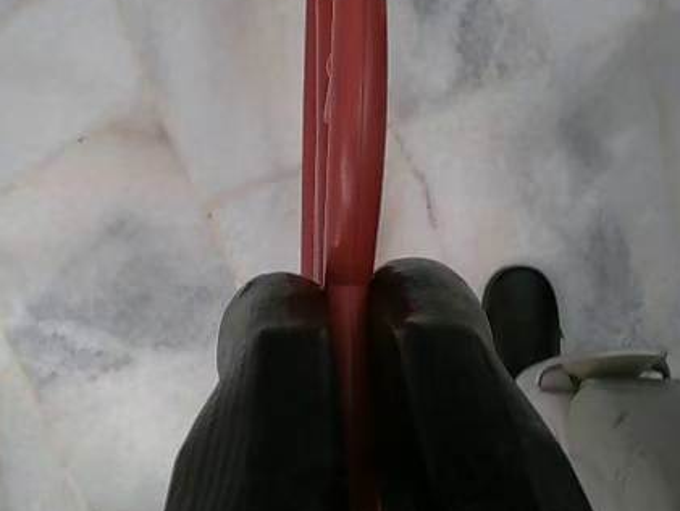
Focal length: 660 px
Query: Is the gap between the camera and the spot at pixel [535, 244] smaller than 30 cm?
Result: No.
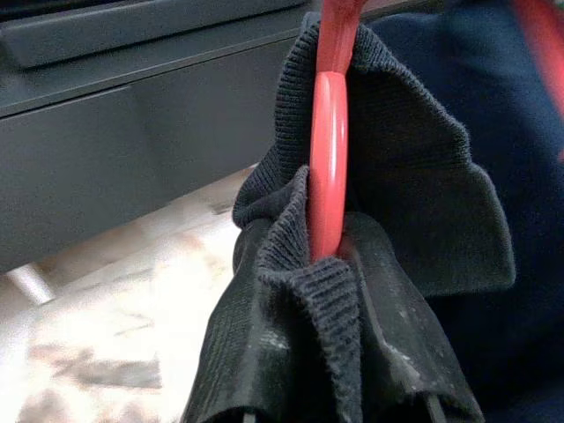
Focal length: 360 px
Query: Is the gap between the camera and the spot at pixel [411, 196] smaller than 4 cm?
Result: No.
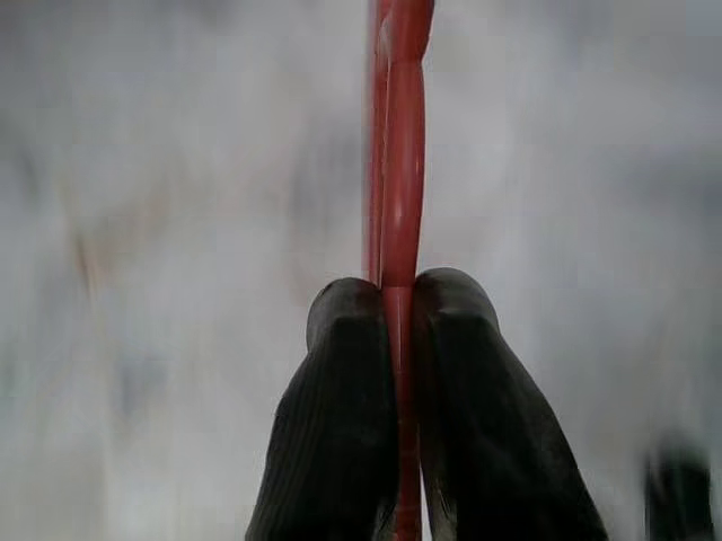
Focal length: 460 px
Query: Is the gap between the camera and the spot at pixel [114, 63] smaller than 200 cm?
Result: Yes.
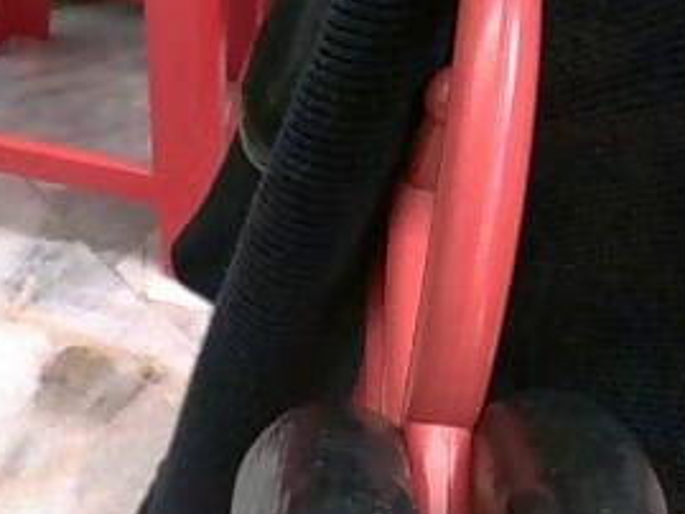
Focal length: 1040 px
Query: Is the gap between the camera and the spot at pixel [327, 505] smaller than 20 cm?
Result: Yes.
